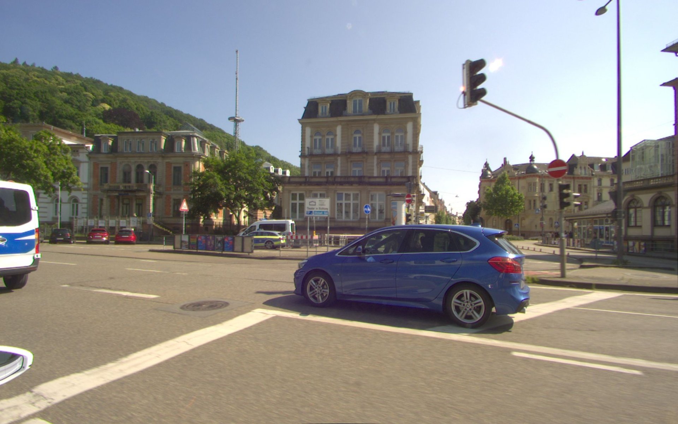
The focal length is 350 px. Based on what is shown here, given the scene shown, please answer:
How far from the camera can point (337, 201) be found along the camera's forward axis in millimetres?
38393

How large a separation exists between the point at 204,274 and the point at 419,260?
8.24m

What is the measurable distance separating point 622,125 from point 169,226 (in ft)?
153

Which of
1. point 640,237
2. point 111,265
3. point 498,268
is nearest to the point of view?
point 498,268

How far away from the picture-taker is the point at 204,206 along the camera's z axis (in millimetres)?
37530

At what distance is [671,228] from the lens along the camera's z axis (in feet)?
93.2

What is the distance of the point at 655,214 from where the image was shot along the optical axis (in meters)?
29.7

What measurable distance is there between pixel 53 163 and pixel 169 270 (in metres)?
24.5

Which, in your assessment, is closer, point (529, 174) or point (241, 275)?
point (241, 275)

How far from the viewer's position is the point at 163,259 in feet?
55.7

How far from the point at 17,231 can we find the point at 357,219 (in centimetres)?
3217

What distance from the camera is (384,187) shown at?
37739mm

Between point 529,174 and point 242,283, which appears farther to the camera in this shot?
point 529,174

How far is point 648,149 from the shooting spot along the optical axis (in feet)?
191

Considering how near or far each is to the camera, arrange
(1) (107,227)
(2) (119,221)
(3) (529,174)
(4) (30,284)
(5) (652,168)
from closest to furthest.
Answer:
(4) (30,284) → (1) (107,227) → (2) (119,221) → (5) (652,168) → (3) (529,174)

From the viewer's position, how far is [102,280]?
9.22 metres

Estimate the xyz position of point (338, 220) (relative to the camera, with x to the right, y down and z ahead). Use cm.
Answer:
(-16, 22, 3818)

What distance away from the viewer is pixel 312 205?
19.1m

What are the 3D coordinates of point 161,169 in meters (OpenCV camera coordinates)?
(-23.61, -6.25, 45.92)

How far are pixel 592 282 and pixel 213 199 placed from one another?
3476cm

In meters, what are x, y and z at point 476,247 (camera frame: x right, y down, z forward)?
(2.14, 0.44, 5.41)

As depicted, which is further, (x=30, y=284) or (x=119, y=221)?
(x=119, y=221)

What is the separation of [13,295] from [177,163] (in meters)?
42.6
